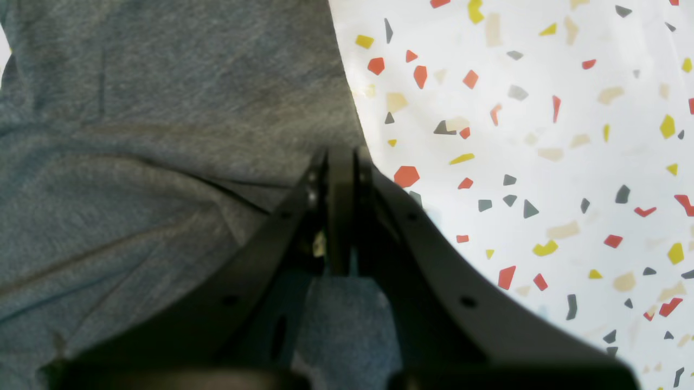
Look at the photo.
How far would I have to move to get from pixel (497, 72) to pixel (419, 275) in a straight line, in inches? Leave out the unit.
5.6
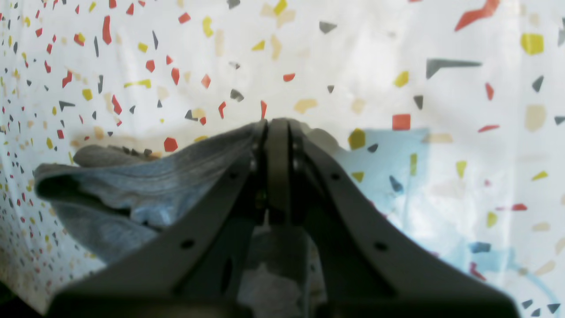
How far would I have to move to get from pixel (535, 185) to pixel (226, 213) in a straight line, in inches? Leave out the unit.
6.0
